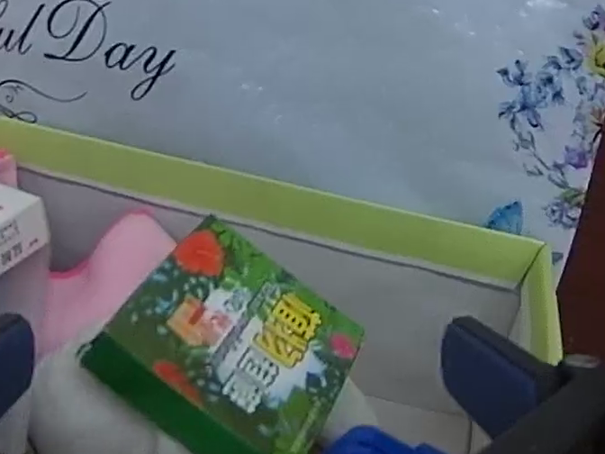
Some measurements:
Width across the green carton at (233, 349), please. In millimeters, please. 61
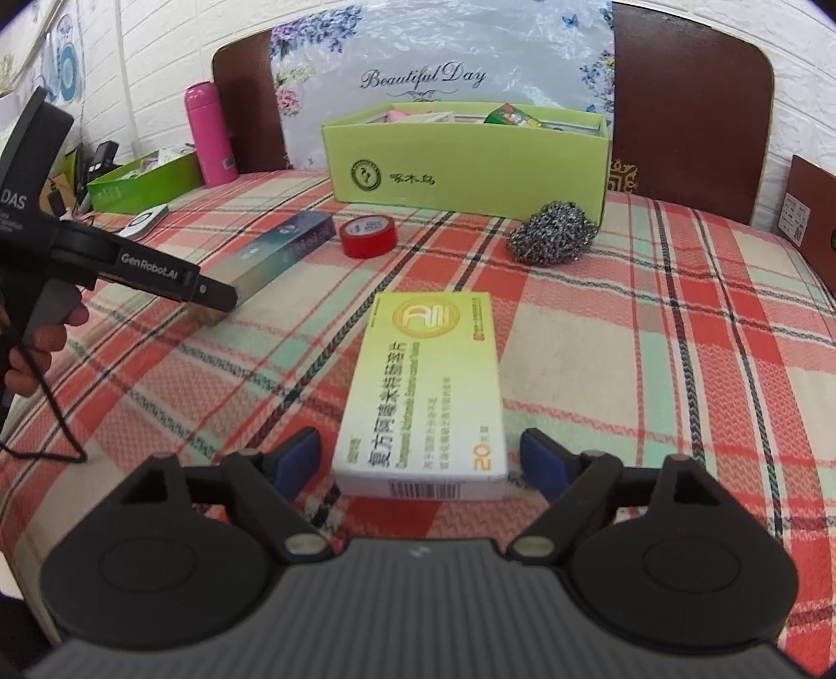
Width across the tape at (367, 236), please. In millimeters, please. 45
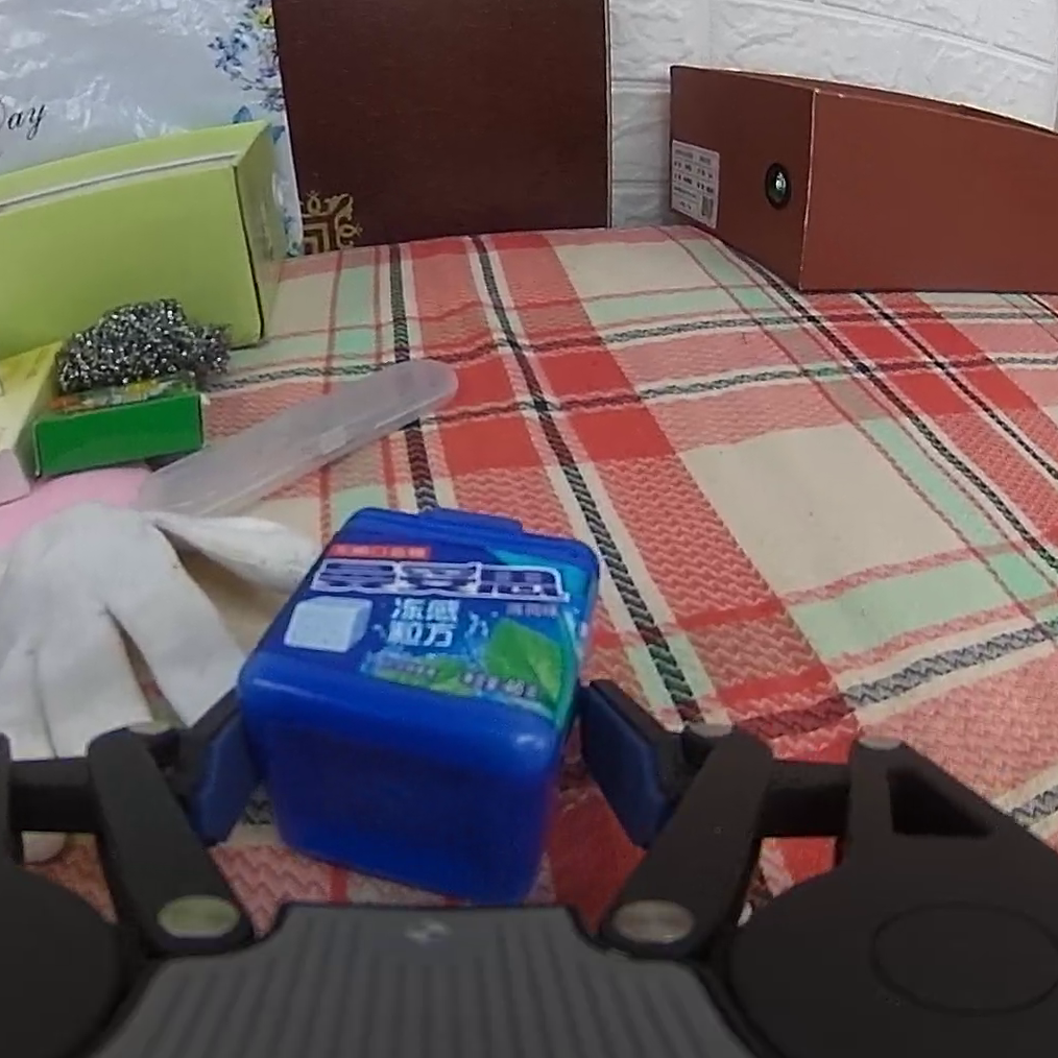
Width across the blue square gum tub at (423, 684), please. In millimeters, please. 48
